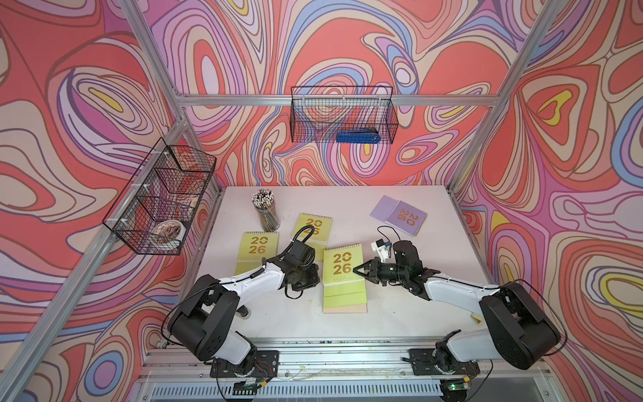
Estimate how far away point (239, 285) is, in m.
0.503
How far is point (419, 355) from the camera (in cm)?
76.1
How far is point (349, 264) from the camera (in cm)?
86.4
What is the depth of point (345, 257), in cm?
88.8
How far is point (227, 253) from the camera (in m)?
0.991
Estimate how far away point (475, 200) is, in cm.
108.7
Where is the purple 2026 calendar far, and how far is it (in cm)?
(399, 214), 110.2 cm
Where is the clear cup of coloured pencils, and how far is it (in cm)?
(264, 200), 92.7 cm
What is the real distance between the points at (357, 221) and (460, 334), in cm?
56.3
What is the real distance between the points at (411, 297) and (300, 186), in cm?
72.0
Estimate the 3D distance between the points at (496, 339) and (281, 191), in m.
1.015
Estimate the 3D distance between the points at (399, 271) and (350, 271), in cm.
17.4
